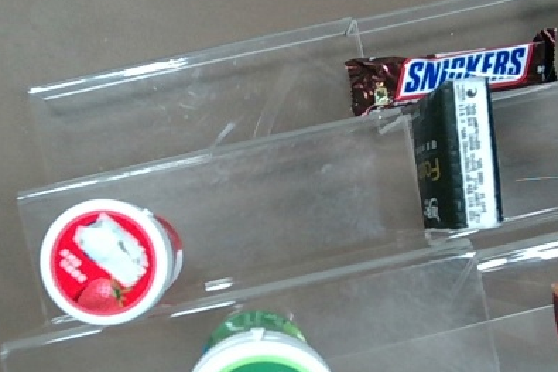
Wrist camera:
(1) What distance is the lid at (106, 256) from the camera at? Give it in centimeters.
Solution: 23.2
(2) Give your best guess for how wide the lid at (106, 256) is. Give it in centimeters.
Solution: 5.7
